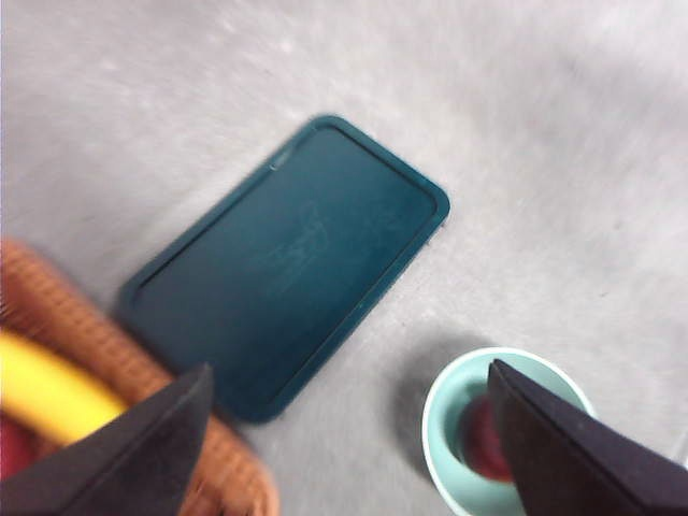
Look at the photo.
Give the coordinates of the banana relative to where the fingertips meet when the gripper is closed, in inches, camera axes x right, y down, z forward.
-7.7, 2.2, 7.6
